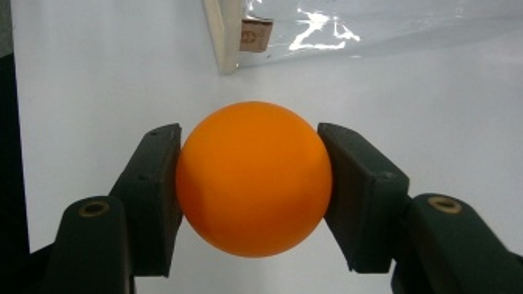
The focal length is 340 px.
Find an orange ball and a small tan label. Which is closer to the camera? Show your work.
Orange ball: pixel (254, 165), depth: about 8.4 cm
Small tan label: pixel (256, 28), depth: about 18.9 cm
Depths: 8.4 < 18.9
Closer to the camera: orange ball
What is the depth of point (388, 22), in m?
0.23
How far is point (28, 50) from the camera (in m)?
0.26
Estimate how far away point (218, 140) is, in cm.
8.9
